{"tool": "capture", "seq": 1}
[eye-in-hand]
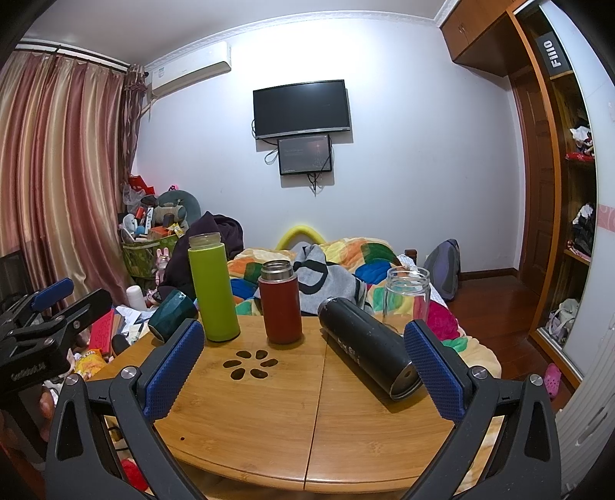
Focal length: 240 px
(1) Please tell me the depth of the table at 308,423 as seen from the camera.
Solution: 0.2 m
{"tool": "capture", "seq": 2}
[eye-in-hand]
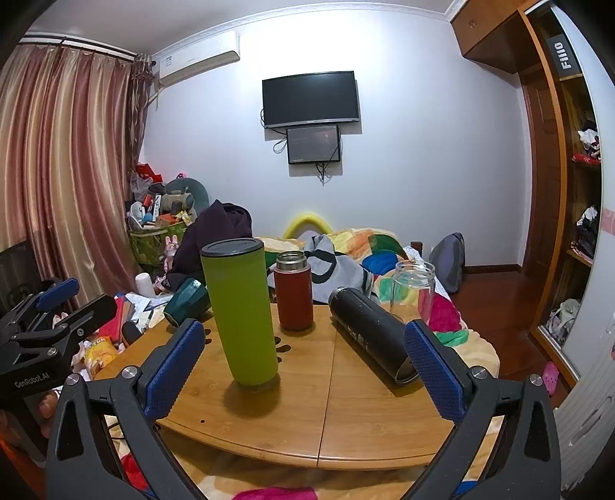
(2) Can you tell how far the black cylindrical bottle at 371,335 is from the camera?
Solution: 0.3 m
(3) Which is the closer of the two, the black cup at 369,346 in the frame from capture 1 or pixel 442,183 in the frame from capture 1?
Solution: The black cup at 369,346 in the frame from capture 1
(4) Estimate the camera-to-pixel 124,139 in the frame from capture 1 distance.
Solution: 1.6 m
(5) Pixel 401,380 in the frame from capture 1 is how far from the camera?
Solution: 0.2 m
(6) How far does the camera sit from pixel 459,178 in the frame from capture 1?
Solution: 1.6 m
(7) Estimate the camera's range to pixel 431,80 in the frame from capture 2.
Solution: 1.3 m
